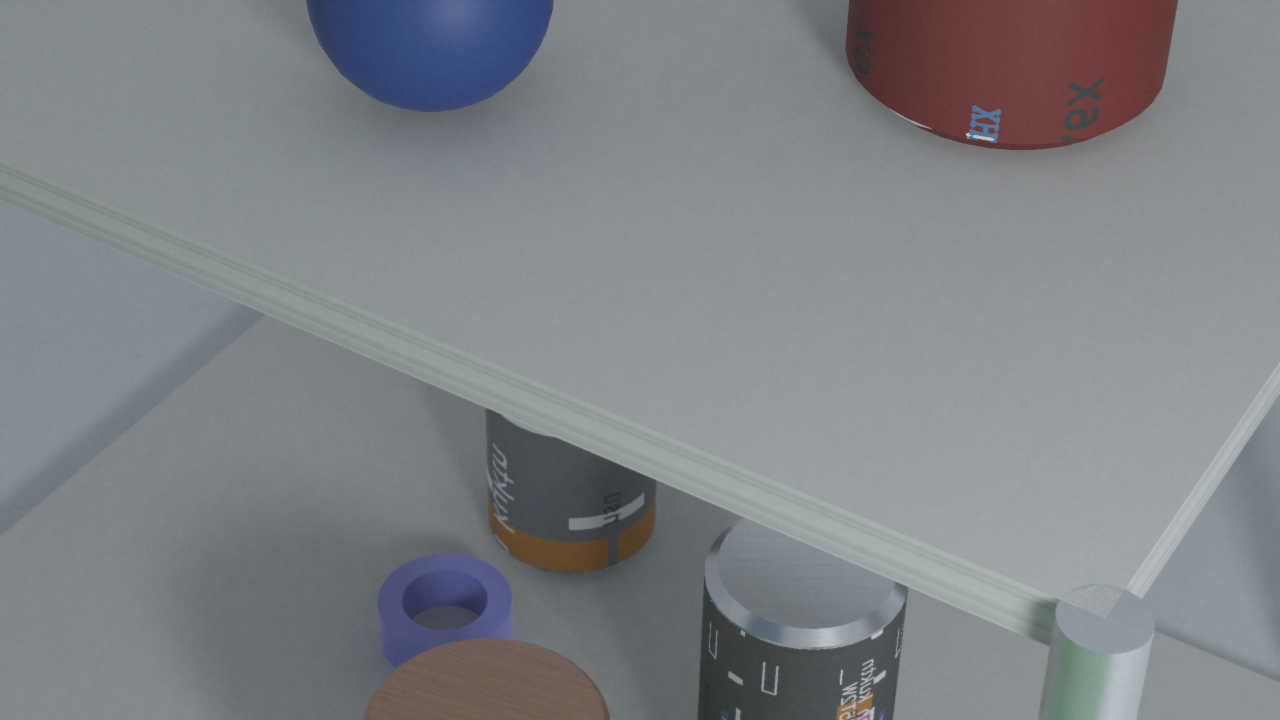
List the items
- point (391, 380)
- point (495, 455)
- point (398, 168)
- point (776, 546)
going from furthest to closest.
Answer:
point (391, 380) > point (495, 455) > point (776, 546) > point (398, 168)

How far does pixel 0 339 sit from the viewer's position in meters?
1.141

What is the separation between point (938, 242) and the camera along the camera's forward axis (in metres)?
0.671

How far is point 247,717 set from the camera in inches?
37.43

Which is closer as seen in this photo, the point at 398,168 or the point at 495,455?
the point at 398,168

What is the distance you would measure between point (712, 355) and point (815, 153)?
9.2 centimetres

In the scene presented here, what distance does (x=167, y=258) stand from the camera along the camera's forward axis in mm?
677

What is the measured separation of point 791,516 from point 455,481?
463 mm

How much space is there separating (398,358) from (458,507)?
39.7 cm

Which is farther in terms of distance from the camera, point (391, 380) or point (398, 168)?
point (391, 380)

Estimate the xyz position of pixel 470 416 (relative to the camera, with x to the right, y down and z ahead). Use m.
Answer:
(-0.070, 0.023, 1.084)

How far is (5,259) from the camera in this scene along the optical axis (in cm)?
118.6

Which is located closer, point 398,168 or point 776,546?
point 398,168

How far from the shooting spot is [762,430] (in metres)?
0.613

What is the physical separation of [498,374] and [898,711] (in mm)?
374

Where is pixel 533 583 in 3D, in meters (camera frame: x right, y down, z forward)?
(-0.041, 0.086, 1.008)

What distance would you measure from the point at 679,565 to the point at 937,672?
11.1cm

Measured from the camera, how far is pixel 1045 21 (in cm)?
67.2

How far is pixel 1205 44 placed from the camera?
748 millimetres

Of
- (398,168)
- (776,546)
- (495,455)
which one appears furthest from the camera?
(495,455)

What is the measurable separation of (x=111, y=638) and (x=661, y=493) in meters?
0.224

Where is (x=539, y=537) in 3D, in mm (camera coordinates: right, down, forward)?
(-38, 68, 996)

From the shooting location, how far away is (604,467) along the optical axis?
974 millimetres
